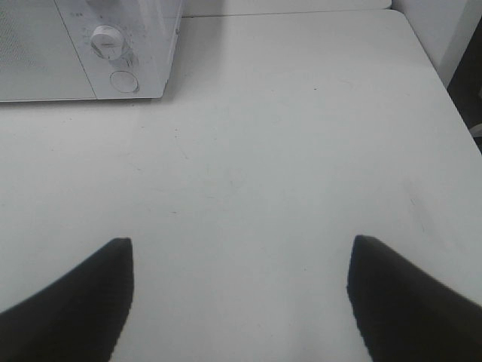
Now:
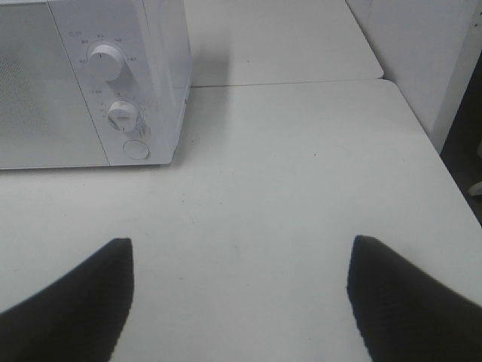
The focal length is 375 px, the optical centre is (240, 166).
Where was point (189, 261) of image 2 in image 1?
[183, 197]
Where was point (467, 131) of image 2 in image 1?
[472, 72]
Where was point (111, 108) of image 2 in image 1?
[94, 33]
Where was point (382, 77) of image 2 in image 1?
[390, 7]
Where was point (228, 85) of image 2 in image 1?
[224, 15]
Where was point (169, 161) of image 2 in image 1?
[160, 94]
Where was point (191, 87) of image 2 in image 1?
[183, 17]
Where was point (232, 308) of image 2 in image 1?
[226, 242]
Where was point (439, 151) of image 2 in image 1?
[447, 85]
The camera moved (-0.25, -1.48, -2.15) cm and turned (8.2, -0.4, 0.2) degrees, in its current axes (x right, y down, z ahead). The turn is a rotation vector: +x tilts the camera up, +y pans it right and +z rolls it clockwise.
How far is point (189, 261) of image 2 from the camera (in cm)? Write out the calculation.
Same point in image 1: (183, 197)
Lens distortion: small
Without the rotation = (183, 197) rotated by (-8.2, 0.4, -0.2) degrees = (185, 252)
Disparity in y = 252 − 261 = -9 px, too small to triangulate
Depth ≈ 44.8 cm
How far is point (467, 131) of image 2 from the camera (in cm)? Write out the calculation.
Same point in image 1: (472, 72)
Lens distortion: small
Without the rotation = (472, 72) rotated by (-8.2, 0.4, -0.2) degrees = (470, 126)
Disparity in y = 126 − 131 = -5 px, too small to triangulate
Depth ≈ 157.4 cm
